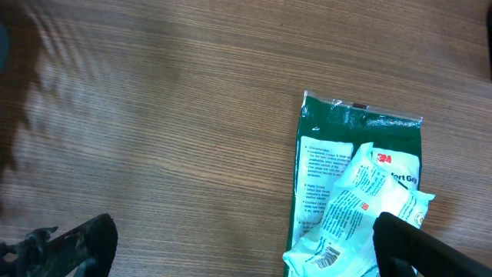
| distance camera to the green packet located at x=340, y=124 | 24.7 cm. |
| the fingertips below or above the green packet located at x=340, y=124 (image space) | Below. |
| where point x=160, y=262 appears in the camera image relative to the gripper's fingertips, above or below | Below. |
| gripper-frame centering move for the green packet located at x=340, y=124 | 9.3 cm right, then 2.3 cm down. |
